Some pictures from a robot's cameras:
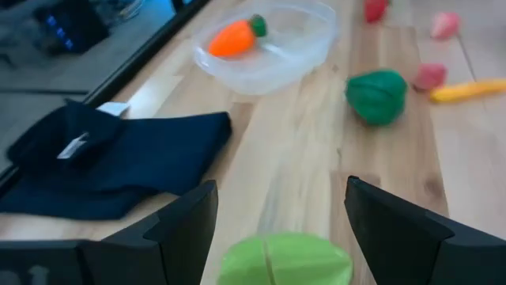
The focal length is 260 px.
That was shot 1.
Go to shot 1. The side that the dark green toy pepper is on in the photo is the right.
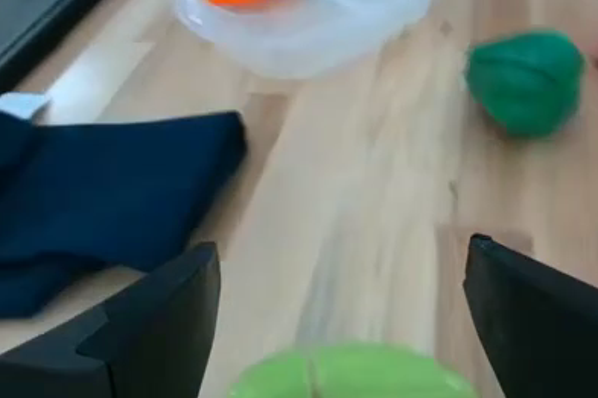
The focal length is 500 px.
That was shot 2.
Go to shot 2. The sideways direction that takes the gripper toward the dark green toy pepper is right.
